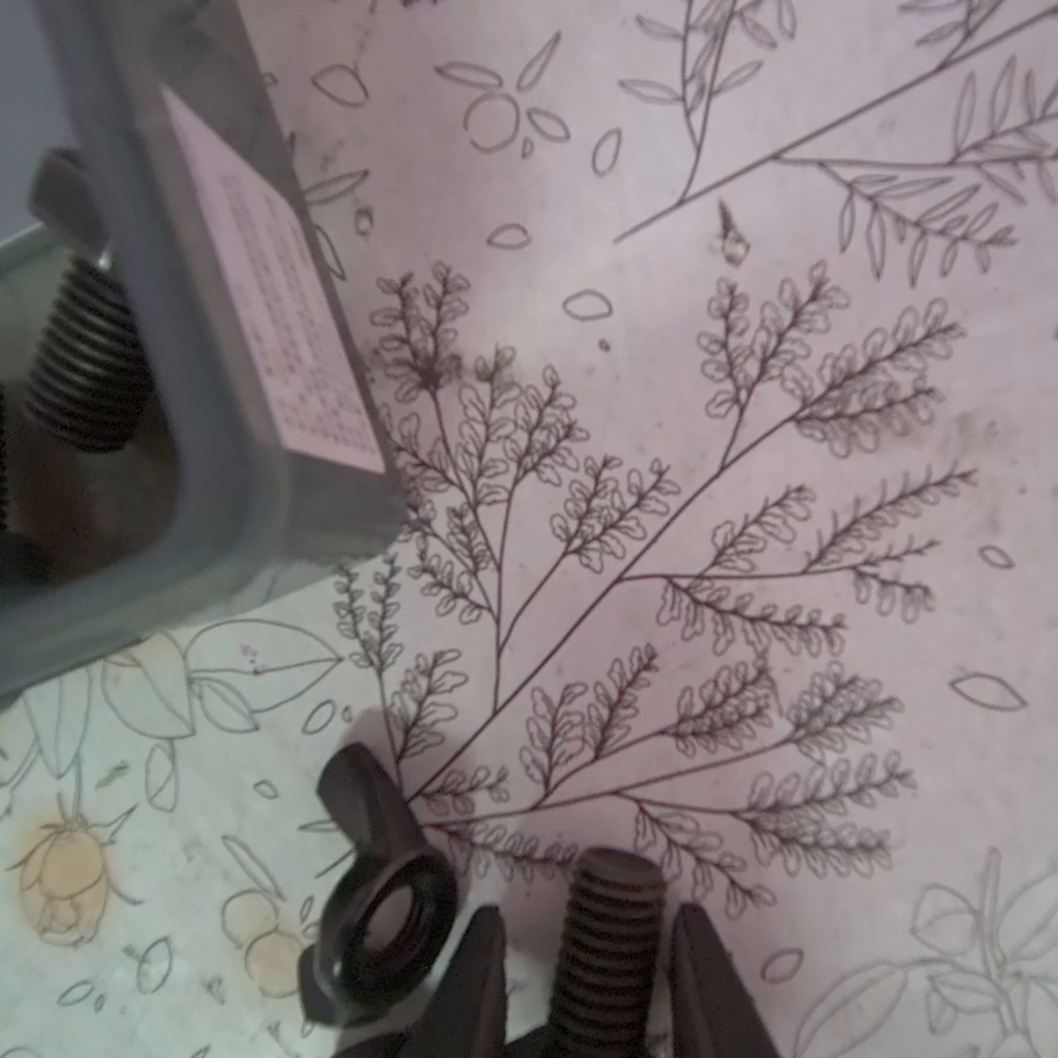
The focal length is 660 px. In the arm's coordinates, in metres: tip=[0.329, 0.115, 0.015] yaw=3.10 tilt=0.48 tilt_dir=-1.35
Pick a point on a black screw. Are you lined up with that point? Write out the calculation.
Black screw: pixel (601, 1001)
Spot straight below the gripper: (584, 949)
Gap right in the picture: about 0.003 m
Gap up in the picture: about -0.003 m
Picture right, in the arm's axes = (cos(yaw), sin(yaw)) = (cos(3.10), sin(3.10)) = (-0.999, 0.042)
Picture up, in the arm's axes = (-sin(yaw), cos(yaw)) = (-0.042, -0.999)
Move = gap right * picture right + gap up * picture up = 0.003 * (-0.999, 0.042) + (-0.003) * (-0.042, -0.999) = (-0.003, 0.003) m
New position = tip + move = (0.329, 0.115) + (-0.003, 0.003) = (0.326, 0.118) m
Length of the move = sqrt((-0.003)^2 + 0.003^2) = 0.004 m
Lined up (within 0.02 m)? 0.004 < 0.02, so yes
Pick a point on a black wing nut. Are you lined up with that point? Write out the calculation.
Black wing nut: pixel (376, 914)
Spot straight below the gripper: (584, 949)
Gap right in the picture: about -0.027 m
Gap up in the picture: about 0.007 m
Picture right, in the arm's axes = (cos(yaw), sin(yaw)) = (cos(3.10), sin(3.10)) = (-0.999, 0.042)
Picture up, in the arm's axes = (-sin(yaw), cos(yaw)) = (-0.042, -0.999)
Move = gap right * picture right + gap up * picture up = -0.027 * (-0.999, 0.042) + 0.007 * (-0.042, -0.999) = (0.027, -0.008) m
New position = tip + move = (0.329, 0.115) + (0.027, -0.008) = (0.356, 0.107) m
Length of the move = sqrt(0.027^2 + (-0.008)^2) = 0.028 m
Lined up (within 0.02 m)? 0.028 >= 0.02, so no
